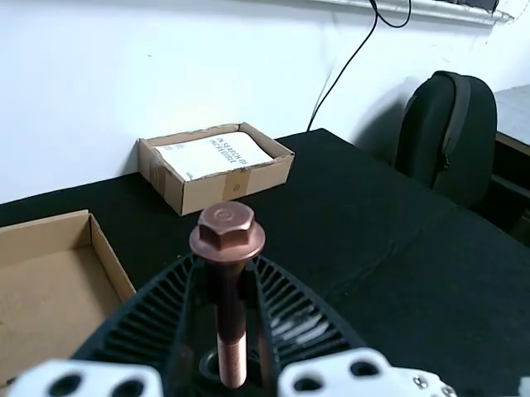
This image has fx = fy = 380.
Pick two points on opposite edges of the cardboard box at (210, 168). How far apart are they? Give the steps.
Real size ≈ 20.6 cm
Opposite edges: (147, 179), (293, 154)
Size in the image = sqrt((293 - 147)^2 + (179 - 154)^2) = 148 px
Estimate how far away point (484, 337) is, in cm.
40.3
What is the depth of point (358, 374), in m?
0.076
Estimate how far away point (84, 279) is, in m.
0.342
